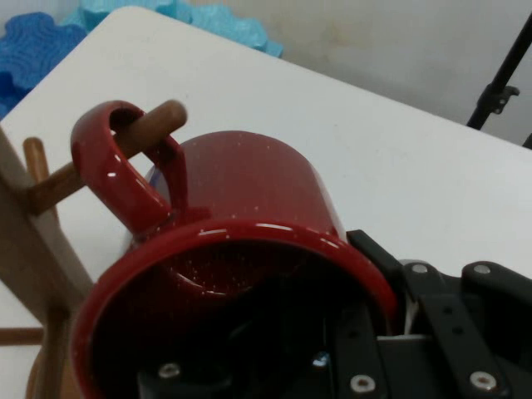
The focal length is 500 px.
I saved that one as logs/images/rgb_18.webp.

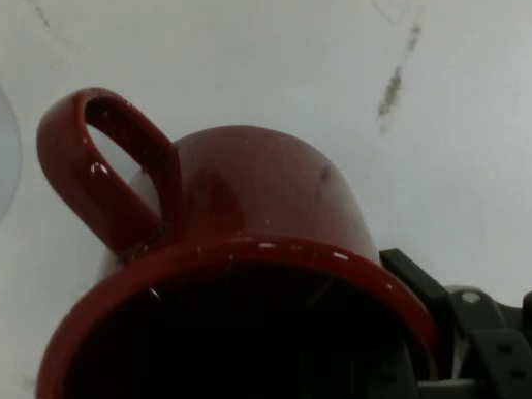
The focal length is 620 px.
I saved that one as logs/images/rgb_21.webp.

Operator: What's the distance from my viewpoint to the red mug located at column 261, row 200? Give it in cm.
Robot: 14.0 cm
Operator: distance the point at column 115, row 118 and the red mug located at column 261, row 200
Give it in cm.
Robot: 5.5 cm
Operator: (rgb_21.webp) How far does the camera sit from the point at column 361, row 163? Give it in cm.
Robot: 27.2 cm
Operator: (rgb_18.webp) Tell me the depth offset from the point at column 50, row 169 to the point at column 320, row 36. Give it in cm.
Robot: 57.1 cm
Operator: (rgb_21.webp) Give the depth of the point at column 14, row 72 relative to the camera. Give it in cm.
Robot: 29.1 cm
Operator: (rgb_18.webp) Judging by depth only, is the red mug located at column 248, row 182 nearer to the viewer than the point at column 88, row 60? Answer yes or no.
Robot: yes
